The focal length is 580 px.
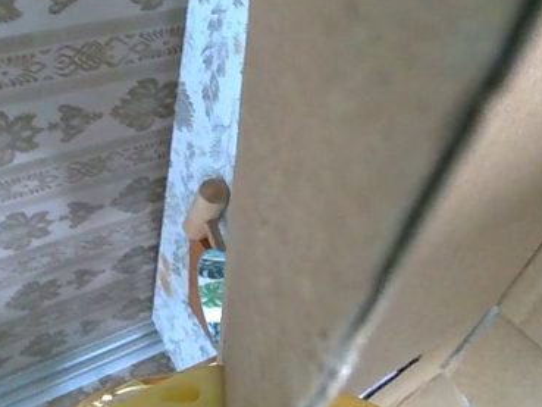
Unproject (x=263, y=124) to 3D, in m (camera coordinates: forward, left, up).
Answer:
(0.069, 0.001, 0.010)

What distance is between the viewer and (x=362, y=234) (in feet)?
0.175

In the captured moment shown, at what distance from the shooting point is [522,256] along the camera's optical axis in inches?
9.30

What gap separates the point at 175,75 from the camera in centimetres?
52.7

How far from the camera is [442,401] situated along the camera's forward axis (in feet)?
0.982

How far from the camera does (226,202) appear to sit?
486 millimetres

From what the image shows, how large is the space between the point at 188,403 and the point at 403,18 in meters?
0.056

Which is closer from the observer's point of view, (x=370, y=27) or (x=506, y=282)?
(x=370, y=27)

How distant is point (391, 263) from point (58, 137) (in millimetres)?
507

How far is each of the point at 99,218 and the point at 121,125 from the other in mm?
144

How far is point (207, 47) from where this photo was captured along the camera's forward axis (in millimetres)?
440

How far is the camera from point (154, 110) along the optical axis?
54.9 centimetres

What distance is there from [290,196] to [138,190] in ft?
1.956

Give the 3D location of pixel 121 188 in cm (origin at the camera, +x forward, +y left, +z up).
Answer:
(61.9, 16.5, 1.6)

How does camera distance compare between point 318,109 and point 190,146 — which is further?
point 190,146

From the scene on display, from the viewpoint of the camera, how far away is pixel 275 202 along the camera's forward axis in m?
0.067

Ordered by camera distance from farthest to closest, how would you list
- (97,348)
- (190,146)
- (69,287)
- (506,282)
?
(97,348) > (69,287) > (190,146) > (506,282)

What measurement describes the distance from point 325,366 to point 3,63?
0.436 m

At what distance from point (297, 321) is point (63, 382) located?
2.929 feet

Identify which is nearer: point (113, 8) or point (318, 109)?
point (318, 109)

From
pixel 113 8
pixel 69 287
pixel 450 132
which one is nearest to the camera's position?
pixel 450 132

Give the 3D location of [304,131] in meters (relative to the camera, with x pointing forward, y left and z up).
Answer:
(0.061, -0.003, 0.008)

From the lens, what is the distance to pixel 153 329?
0.923 m
